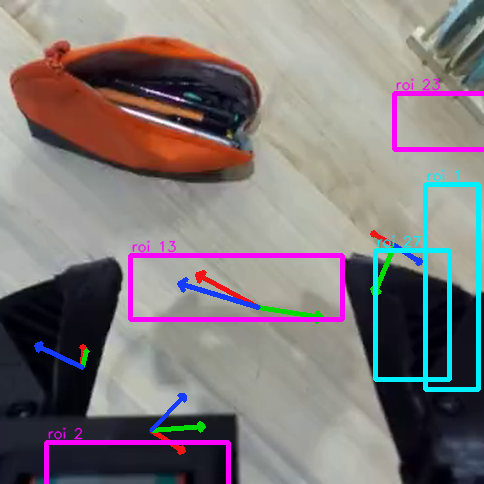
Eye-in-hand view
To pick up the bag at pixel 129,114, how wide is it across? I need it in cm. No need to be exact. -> 12 centimetres
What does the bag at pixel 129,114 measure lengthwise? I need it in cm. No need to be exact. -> 23 centimetres
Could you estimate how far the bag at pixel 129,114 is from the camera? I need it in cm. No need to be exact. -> 42 centimetres
